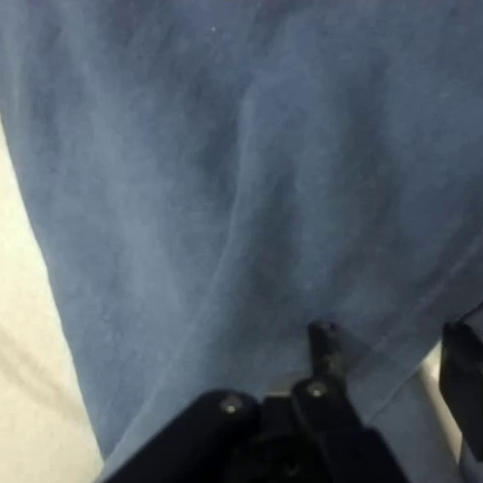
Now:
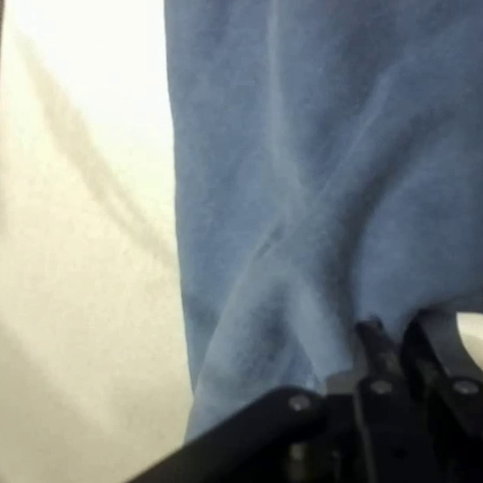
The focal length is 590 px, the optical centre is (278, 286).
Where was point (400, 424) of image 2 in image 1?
on the gripper
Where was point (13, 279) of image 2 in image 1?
out of view
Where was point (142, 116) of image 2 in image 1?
out of view
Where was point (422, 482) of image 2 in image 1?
on the gripper
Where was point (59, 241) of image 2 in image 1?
out of view
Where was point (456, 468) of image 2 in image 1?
on the gripper
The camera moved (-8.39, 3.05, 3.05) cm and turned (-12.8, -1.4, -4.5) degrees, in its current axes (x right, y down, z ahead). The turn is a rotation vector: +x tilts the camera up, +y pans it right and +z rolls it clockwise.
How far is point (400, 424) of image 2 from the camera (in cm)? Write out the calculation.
Same point in image 1: it moves with the camera, so can't triangulate
Depth ≈ 10.7 cm
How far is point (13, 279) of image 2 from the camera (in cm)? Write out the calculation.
Same point in image 1: out of view, so can't triangulate
Depth ≈ 32.3 cm
